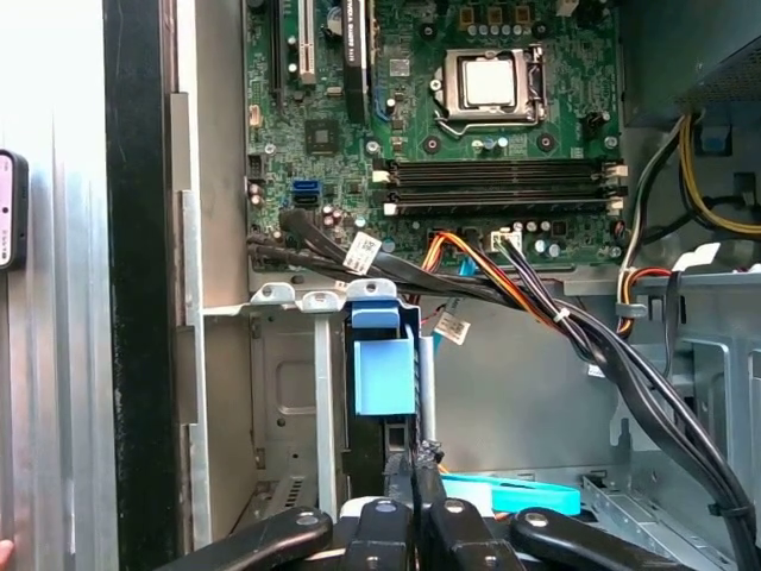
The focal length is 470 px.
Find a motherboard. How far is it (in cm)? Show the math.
Pixel: (408, 119)
Endpoints: (247, 135), (618, 135)
Size in pixels = 618 − 247 = 371 px
Real size ≈ 24.5 cm
Depth = focal length × real size ÷ size in pixels = 470 × 24.5 ÷ 371 = 31.0 cm
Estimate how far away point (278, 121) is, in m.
0.304
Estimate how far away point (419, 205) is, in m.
0.289
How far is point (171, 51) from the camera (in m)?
0.151
